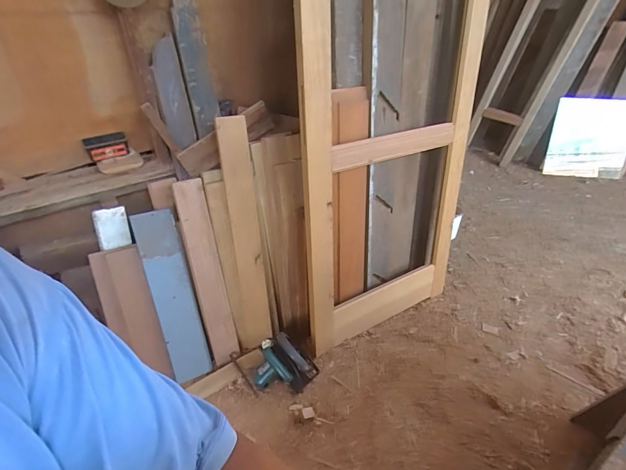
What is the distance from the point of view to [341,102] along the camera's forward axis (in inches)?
47.85

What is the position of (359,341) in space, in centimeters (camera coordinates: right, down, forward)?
(21.2, 48.7, 160.9)

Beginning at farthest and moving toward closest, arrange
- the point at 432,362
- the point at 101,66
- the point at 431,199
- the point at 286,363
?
the point at 431,199 → the point at 432,362 → the point at 286,363 → the point at 101,66

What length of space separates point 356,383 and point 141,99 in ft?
4.361

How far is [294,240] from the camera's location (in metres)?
1.459

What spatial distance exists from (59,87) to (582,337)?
236.2 cm

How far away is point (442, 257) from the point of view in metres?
1.853

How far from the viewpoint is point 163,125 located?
1.168 m

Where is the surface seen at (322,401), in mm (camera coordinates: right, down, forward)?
(39, 663, 1404)

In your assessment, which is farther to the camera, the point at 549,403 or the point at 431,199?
the point at 431,199

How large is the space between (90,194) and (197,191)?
0.358 m

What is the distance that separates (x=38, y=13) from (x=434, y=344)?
1850mm

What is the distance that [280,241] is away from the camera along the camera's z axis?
149.5 cm

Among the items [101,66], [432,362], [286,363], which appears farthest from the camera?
[432,362]

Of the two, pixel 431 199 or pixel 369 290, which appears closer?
pixel 369 290

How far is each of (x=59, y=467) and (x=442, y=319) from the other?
5.781 ft

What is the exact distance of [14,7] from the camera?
36.84 inches

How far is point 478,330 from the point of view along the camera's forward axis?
1.728 metres

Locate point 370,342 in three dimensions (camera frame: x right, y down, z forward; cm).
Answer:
(26.4, 49.3, 162.2)

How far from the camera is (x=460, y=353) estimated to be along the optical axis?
1.620 m

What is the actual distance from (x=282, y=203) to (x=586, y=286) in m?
1.820

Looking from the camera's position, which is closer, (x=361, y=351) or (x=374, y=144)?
(x=374, y=144)

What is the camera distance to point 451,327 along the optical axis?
1.729 m
